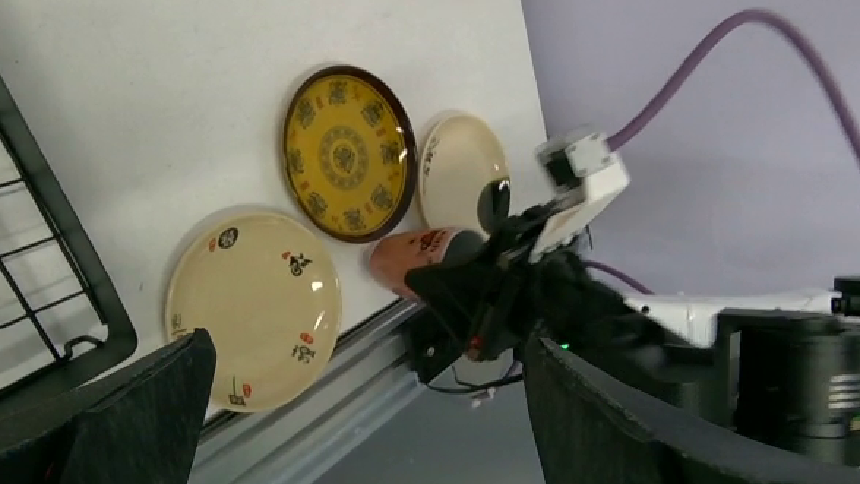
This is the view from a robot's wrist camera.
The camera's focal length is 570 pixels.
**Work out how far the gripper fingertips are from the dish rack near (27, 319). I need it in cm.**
about 28.3cm

